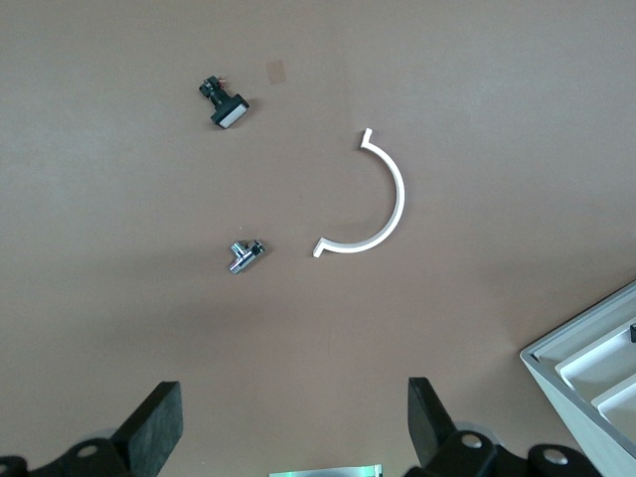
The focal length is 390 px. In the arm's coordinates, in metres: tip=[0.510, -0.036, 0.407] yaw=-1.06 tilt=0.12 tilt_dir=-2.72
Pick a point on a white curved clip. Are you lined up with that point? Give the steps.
White curved clip: at (325, 243)
Going straight down, the gripper lands at: (317, 227)
Gap right in the image ≈ 0.012 m
Gap up in the image ≈ -0.022 m
Image right, in the arm's axes = (cos(yaw), sin(yaw)) = (cos(-1.06), sin(-1.06)) = (0.489, -0.872)
Image up, in the arm's axes = (-sin(yaw), cos(yaw)) = (0.872, 0.489)
Move = gap right * image right + gap up * image up = 0.012 * (0.489, -0.872) + (-0.022) * (0.872, 0.489) = (-0.013, -0.021) m
Target = tip + move = (0.510, -0.036) + (-0.013, -0.021) = (0.497, -0.057) m
Length of the move = sqrt((-0.013)^2 + (-0.021)^2) = 0.025 m
Lined up (within 0.02 m)? 0.025 >= 0.02, so no
